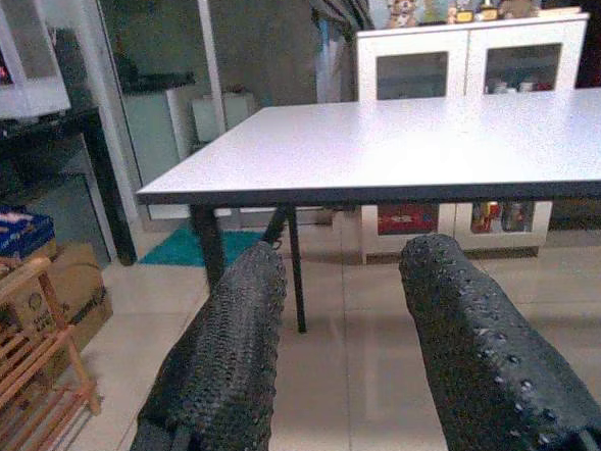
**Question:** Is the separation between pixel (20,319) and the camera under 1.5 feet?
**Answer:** No

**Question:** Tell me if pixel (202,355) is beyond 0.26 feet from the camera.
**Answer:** No

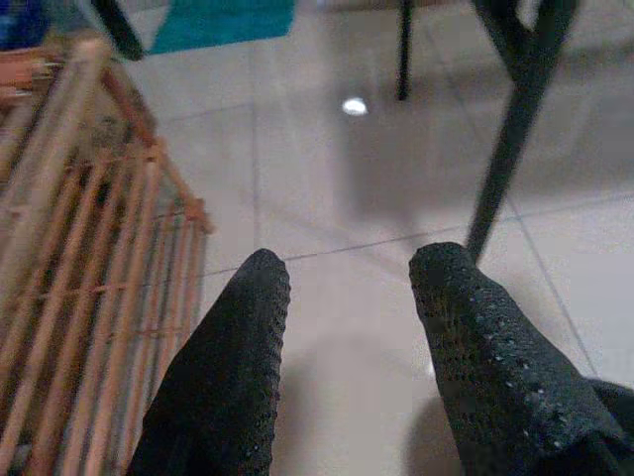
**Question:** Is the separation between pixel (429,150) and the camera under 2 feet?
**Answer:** No

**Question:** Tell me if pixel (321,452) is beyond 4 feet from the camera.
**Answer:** No

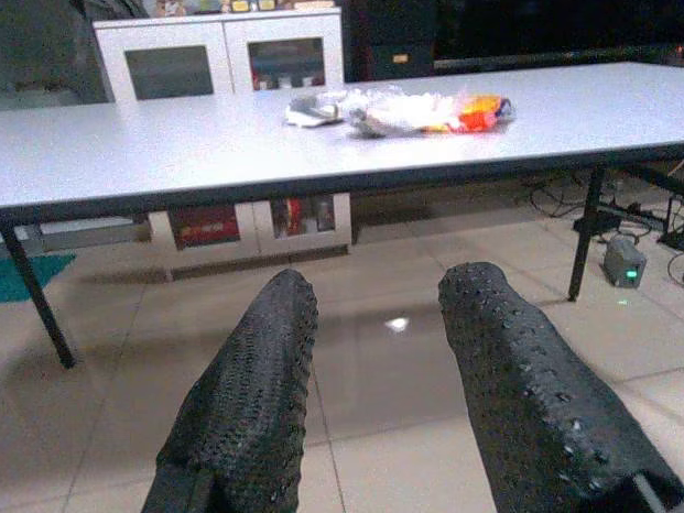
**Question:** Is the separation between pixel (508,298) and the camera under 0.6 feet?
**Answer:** Yes

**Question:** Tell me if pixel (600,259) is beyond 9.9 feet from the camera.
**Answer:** No

